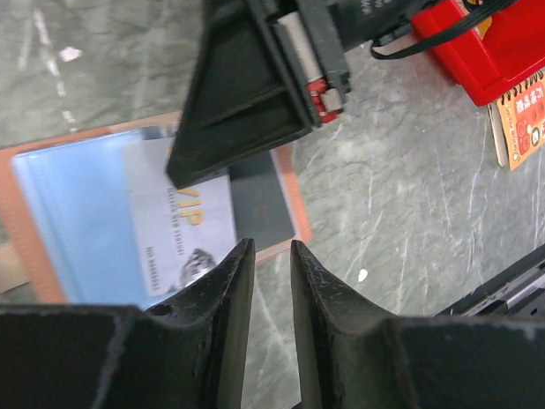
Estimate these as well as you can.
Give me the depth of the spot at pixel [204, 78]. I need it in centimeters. Its depth is about 16.2 centimeters.
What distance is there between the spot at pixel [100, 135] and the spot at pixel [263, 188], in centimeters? 10.1 centimeters or so.
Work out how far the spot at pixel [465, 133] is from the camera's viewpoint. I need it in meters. About 0.338 meters from the camera.
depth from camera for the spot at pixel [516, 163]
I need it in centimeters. About 36.9 centimeters.
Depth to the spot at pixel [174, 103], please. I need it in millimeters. The camera is 200 millimeters from the spot at pixel [174, 103].
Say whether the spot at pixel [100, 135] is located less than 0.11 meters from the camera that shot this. No.
